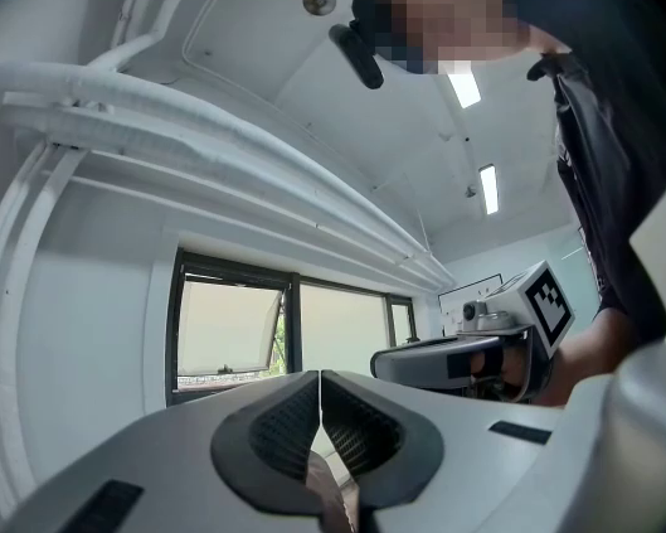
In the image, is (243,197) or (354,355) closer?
(243,197)

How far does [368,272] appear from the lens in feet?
6.565

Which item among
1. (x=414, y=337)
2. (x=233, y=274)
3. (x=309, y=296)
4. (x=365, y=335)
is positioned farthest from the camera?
(x=414, y=337)

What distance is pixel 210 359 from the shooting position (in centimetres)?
114.8

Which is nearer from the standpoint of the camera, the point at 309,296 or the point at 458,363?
the point at 458,363

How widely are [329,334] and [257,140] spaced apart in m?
1.650

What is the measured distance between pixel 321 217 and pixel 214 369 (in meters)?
1.365

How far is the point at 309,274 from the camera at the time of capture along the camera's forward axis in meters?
1.649

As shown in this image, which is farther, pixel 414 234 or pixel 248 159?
pixel 414 234

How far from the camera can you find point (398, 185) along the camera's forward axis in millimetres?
2711

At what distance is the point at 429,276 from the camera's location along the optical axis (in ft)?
9.648

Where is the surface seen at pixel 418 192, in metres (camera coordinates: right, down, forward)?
(1.372, -1.199, 2.860)

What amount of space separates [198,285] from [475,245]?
14.581ft

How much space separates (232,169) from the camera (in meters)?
0.780

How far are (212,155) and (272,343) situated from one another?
146.1 cm

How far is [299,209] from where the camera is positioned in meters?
1.101

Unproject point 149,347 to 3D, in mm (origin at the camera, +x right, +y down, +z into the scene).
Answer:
(-788, 335, 564)

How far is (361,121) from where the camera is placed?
1.802m

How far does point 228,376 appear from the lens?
1.209 meters

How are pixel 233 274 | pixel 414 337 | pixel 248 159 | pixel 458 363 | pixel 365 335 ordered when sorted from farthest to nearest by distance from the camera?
1. pixel 414 337
2. pixel 365 335
3. pixel 233 274
4. pixel 248 159
5. pixel 458 363

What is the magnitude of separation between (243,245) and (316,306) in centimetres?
95.0

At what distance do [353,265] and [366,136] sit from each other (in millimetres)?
1499

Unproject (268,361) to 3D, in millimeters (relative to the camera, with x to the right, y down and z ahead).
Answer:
(-562, 833, 1497)
